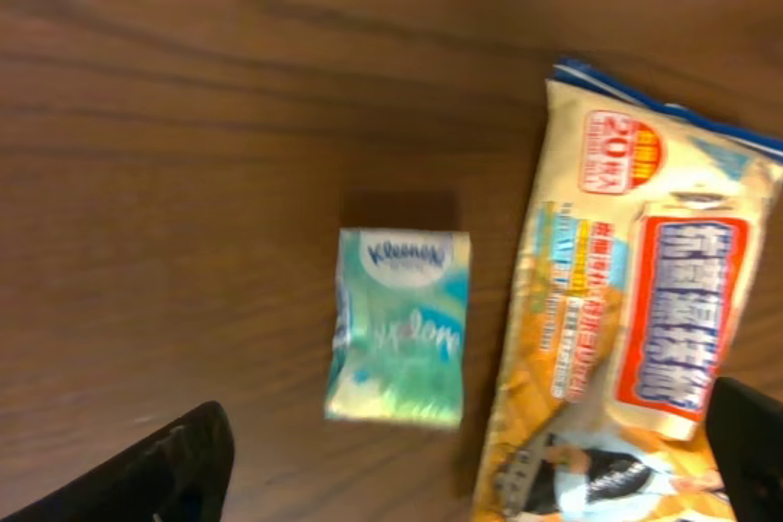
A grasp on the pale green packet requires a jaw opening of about 51 mm.
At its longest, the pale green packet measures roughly 75 mm.
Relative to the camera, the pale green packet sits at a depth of 189 mm.
